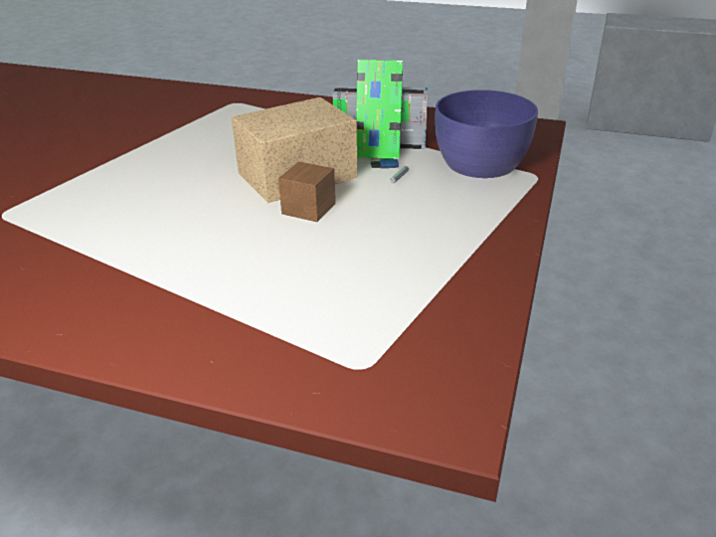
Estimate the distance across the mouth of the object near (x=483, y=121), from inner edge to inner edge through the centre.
13 cm.
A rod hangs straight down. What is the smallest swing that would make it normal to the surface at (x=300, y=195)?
90°.
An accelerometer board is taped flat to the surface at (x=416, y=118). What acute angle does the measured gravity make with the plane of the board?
0°.
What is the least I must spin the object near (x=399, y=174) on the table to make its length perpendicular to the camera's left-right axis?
31°.
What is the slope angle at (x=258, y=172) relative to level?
90°.
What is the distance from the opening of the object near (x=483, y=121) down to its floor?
7 cm.
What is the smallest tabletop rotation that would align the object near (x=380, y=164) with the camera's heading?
84°.
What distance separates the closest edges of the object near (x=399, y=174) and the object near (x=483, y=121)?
5 cm.
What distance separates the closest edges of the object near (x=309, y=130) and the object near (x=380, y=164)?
3 cm.
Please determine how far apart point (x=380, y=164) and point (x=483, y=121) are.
17 cm.
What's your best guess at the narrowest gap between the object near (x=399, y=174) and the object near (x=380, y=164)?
1 cm.
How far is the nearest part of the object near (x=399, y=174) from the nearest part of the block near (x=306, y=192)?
9 cm.
